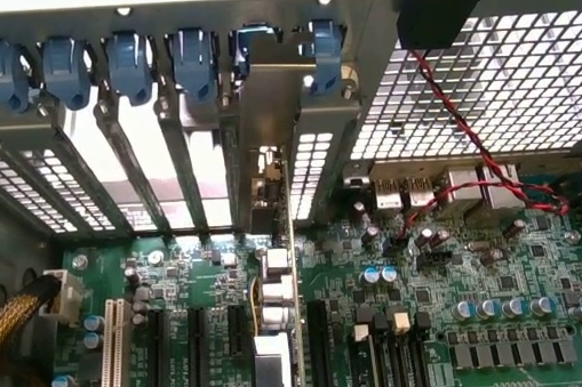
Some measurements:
one of the blue latches real width - 0.5 inches
the motherboard vs the blue latches farther - The motherboard
